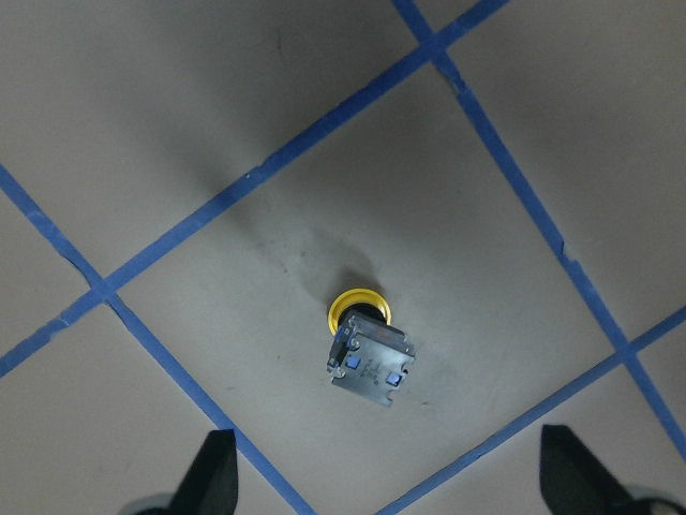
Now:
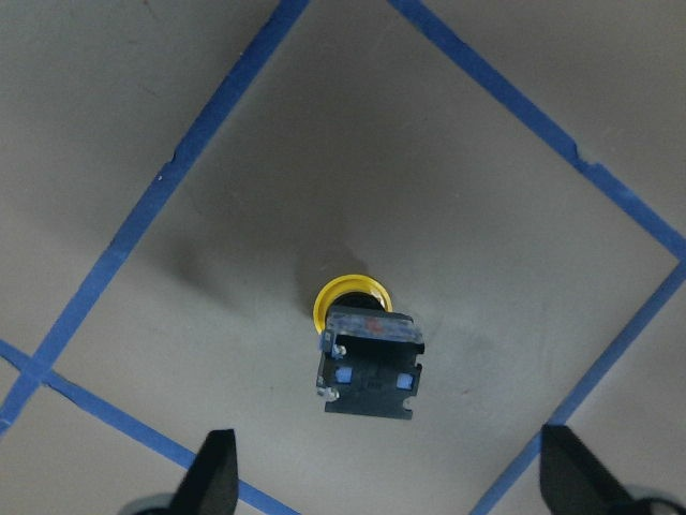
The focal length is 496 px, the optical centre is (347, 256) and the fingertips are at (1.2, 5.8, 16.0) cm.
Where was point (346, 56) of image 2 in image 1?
[414, 129]
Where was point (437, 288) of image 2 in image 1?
[428, 318]
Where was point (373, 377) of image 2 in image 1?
[372, 369]
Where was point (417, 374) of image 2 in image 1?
[403, 376]
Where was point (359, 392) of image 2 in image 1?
[359, 377]
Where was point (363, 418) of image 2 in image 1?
[355, 398]
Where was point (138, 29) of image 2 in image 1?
[267, 65]
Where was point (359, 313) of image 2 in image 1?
[372, 322]
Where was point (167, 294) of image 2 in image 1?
[224, 264]
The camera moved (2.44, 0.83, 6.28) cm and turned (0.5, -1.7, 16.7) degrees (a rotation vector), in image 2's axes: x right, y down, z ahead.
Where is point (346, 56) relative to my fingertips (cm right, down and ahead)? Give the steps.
Match in image 1: (414, 129)
Lens distortion: small
With the camera's turn undone = (414, 129) rotated by (-0.5, 1.7, -16.7) degrees = (390, 117)
Disparity in y = 117 - 56 = 61 px
Pixels from centre = 117 - 256 = -139 px
Depth = (focal length * move down - pixels from centre * move ahead) / disparity = (496 * 0.83 - (-139) * 6.28) / 61 = (411.68 - (-872.92)) / 61 = 1284.6 / 61 = 21.1 cm
Right of the camera = (x - centre x) * depth / focal length = (346 - 347) * 21.1 / 496 = 0.0 cm
Down from the camera = (y - centre y) * depth / focal length = (56 - 256) * 21.1 / 496 = -8.5 cm
Offset = (right, down, depth) - fingertips = (0.0, -8.5, 21.1) - (1.2, 5.8, 16.0) = (-1.2, -14.3, 5.1) cm
Would the fingertips close on that exact spot? no
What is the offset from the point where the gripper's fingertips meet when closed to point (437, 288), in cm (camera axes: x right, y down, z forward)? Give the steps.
Match in image 1: (428, 318)
Lens distortion: small
With the camera's turn undone = (428, 318) rotated by (-0.5, 1.7, -16.7) degrees = (458, 294)
Disparity in x = 458 - 437 = 21 px
Pixels from centre = 458 - 347 = 111 px
Depth = (focal length * move right - pixels from centre * move ahead) / disparity = (496 * 2.44 - 111 * 6.28) / 21 = (1210.24 - 697.08) / 21 = 513.16 / 21 = 24.4 cm
Right of the camera = (x - centre x) * depth / focal length = (437 - 347) * 24.4 / 496 = 4.4 cm
Down from the camera = (y - centre y) * depth / focal length = (288 - 256) * 24.4 / 496 = 1.6 cm
Offset = (right, down, depth) - fingertips = (4.4, 1.6, 24.4) - (1.2, 5.8, 16.0) = (3.2, -4.2, 8.4) cm
Would the fingertips close on that exact spot? no
